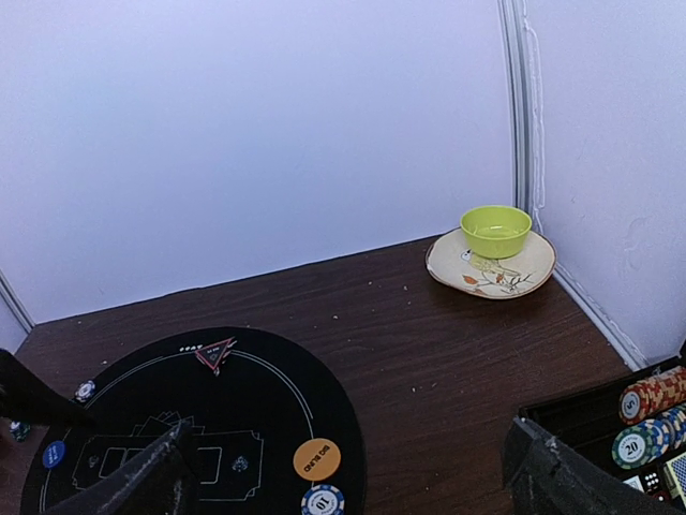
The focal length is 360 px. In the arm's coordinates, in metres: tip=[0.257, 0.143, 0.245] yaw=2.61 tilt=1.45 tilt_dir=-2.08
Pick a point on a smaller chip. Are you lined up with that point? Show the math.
Smaller chip: at (323, 499)
Where the gripper would land if lowered straight down: below the picture
Offset right in the picture ≈ -0.078 m
Offset up in the picture ≈ 0.076 m
Picture right, in the arm's axes = (cos(yaw), sin(yaw)) = (cos(2.61), sin(2.61)) = (-0.862, 0.507)
Picture up, in the arm's axes = (-sin(yaw), cos(yaw)) = (-0.507, -0.862)
Move = offset right * picture right + offset up * picture up = -0.078 * (-0.862, 0.507) + 0.076 * (-0.507, -0.862) = (0.029, -0.105) m
Target = tip + move = (0.257, 0.143) + (0.029, -0.105) = (0.286, 0.038) m
Distance to move = sqrt(0.029^2 + (-0.105)^2) = 0.109 m
Lined up (within 0.02 m)? 0.109 >= 0.02, so no
